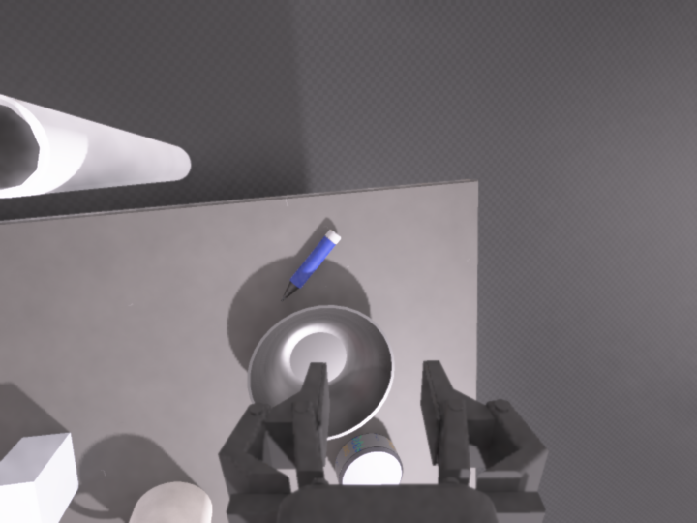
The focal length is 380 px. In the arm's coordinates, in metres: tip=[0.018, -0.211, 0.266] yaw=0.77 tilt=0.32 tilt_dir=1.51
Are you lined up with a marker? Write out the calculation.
Marker: at (312, 262)
Spot straight below the gripper: (302, 247)
Error right in the image ≈ 0.009 m
Error up in the image ≈ -0.015 m
Image right, in the arm's axes = (cos(yaw), sin(yaw)) = (cos(0.77), sin(0.77)) = (0.718, 0.696)
Image up, in the arm's axes = (-sin(yaw), cos(yaw)) = (-0.696, 0.718)
Move = error right × image right + error up × image up = 0.009 × (0.718, 0.696) + (-0.015) × (-0.696, 0.718) = (0.017, -0.005) m
Goal = tip + move = (0.018, -0.211) + (0.017, -0.005) = (0.035, -0.216) m
Distance to move = √(0.017² + (-0.005)²) = 0.018 m
Lined up (within 0.02 m)? 0.018 < 0.02, so yes
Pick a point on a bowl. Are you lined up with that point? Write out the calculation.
Bowl: at (333, 344)
Spot straight below the gripper: (302, 247)
Error right in the image ≈ 0.030 m
Error up in the image ≈ -0.121 m
Image right, in the arm's axes = (cos(yaw), sin(yaw)) = (cos(0.77), sin(0.77)) = (0.718, 0.696)
Image up, in the arm's axes = (-sin(yaw), cos(yaw)) = (-0.696, 0.718)
Move = error right × image right + error up × image up = 0.030 × (0.718, 0.696) + (-0.121) × (-0.696, 0.718) = (0.106, -0.066) m
Goal = tip + move = (0.018, -0.211) + (0.106, -0.066) = (0.124, -0.277) m
Distance to move = √(0.106² + (-0.066)²) = 0.125 m
Lined up (within 0.02 m)? 0.125 ≥ 0.02, so no
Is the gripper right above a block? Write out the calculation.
Block: at (38, 479)
Spot straight below the gripper: (302, 247)
Error right in the image ≈ -0.268 m
Error up in the image ≈ -0.193 m
Image right, in the arm's axes = (cos(yaw), sin(yaw)) = (cos(0.77), sin(0.77)) = (0.718, 0.696)
Image up, in the arm's axes = (-sin(yaw), cos(yaw)) = (-0.696, 0.718)
Move = error right × image right + error up × image up = -0.268 × (0.718, 0.696) + (-0.193) × (-0.696, 0.718) = (-0.058, -0.325) m
Goal = tip + move = (0.018, -0.211) + (-0.058, -0.325) = (-0.040, -0.536) m
Distance to move = √((-0.058)² + (-0.325)²) = 0.330 m
Lined up (within 0.02 m)? 0.330 ≥ 0.02, so no
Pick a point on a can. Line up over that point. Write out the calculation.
Can: at (369, 461)
Spot straight below the gripper: (302, 247)
Error right in the image ≈ 0.065 m
Error up in the image ≈ -0.269 m
Image right, in the arm's axes = (cos(yaw), sin(yaw)) = (cos(0.77), sin(0.77)) = (0.718, 0.696)
Image up, in the arm's axes = (-sin(yaw), cos(yaw)) = (-0.696, 0.718)
Move = error right × image right + error up × image up = 0.065 × (0.718, 0.696) + (-0.269) × (-0.696, 0.718) = (0.234, -0.148) m
Goal = tip + move = (0.018, -0.211) + (0.234, -0.148) = (0.252, -0.359) m
Distance to move = √(0.234² + (-0.148)²) = 0.277 m
Lined up before the move (within 0.02 m)? 0.277 ≥ 0.02, so no
